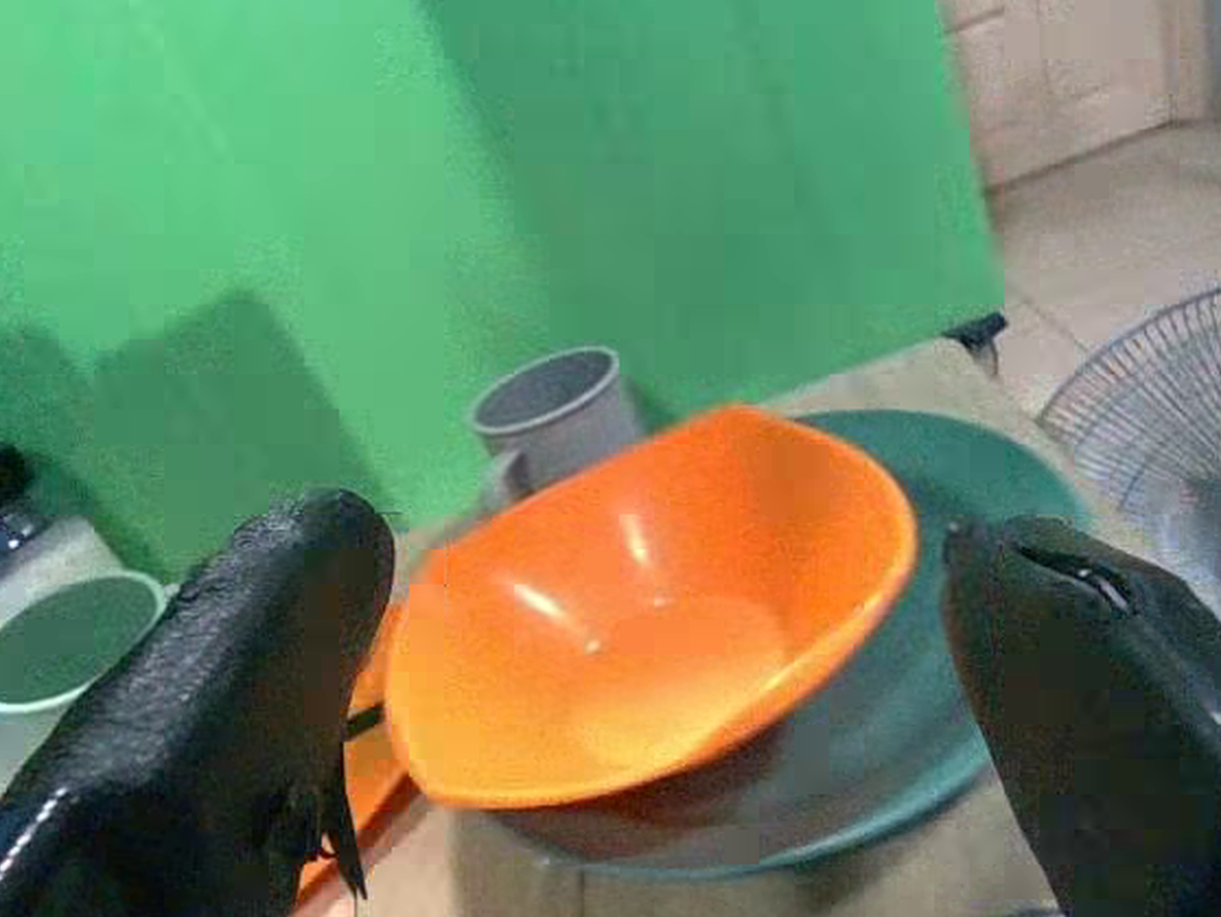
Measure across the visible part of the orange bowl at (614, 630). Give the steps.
True size ≈ 18.1 cm
Edge pixels: (392, 738), (900, 492)
Size in pixels = √((900 − 392)² + (738 − 492)²) = 564 px
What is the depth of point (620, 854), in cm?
25.2
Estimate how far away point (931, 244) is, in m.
0.47
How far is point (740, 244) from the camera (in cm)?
47.1
